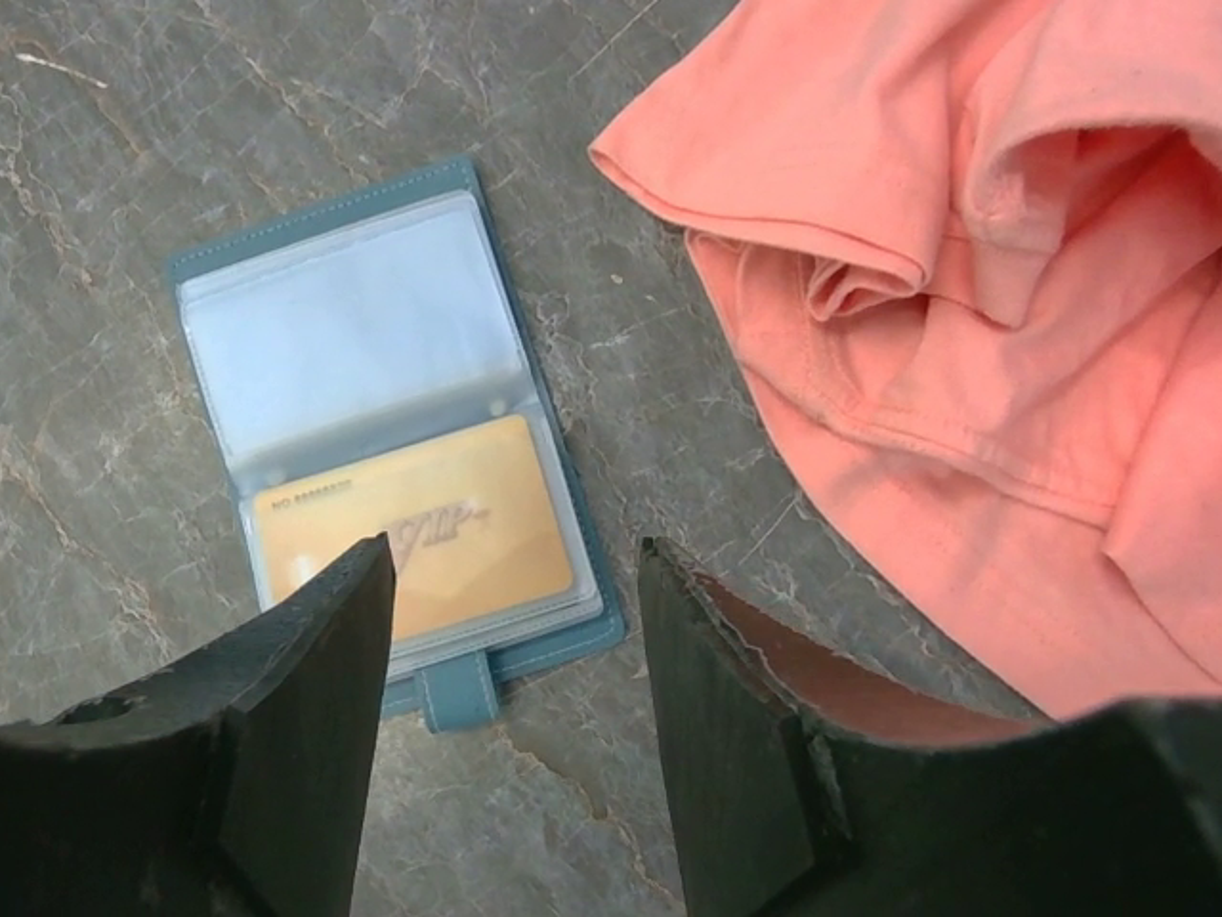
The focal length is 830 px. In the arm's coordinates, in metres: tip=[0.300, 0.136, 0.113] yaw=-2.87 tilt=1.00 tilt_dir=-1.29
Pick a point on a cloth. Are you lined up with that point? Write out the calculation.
Cloth: pixel (995, 191)
Where the gripper would land if it went straight down: (523, 553)
Error right in the image ≈ 0.112 m
Error up in the image ≈ 0.085 m
Image right, in the arm's axes = (cos(yaw), sin(yaw)) = (cos(-2.87), sin(-2.87)) = (-0.963, -0.268)
Image up, in the arm's axes = (-sin(yaw), cos(yaw)) = (0.268, -0.963)
Move = error right × image right + error up × image up = 0.112 × (-0.963, -0.268) + 0.085 × (0.268, -0.963) = (-0.085, -0.112) m
Goal = tip + move = (0.300, 0.136) + (-0.085, -0.112) = (0.215, 0.024) m
Distance to move = √((-0.085)² + (-0.112)²) = 0.141 m
Lined up (within 0.02 m)? 0.141 ≥ 0.02, so no
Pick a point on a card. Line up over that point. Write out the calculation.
Card: pixel (451, 491)
Where the gripper would land if it went straight down: (523, 553)
Error right in the image ≈ -0.022 m
Error up in the image ≈ 0.018 m
Image right, in the arm's axes = (cos(yaw), sin(yaw)) = (cos(-2.87), sin(-2.87)) = (-0.963, -0.268)
Image up, in the arm's axes = (-sin(yaw), cos(yaw)) = (0.268, -0.963)
Move = error right × image right + error up × image up = -0.022 × (-0.963, -0.268) + 0.018 × (0.268, -0.963) = (0.026, -0.011) m
Goal = tip + move = (0.300, 0.136) + (0.026, -0.011) = (0.326, 0.125) m
Distance to move = √(0.026² + (-0.011)²) = 0.028 m
Lined up before moving (within 0.02 m)? 0.028 ≥ 0.02, so no
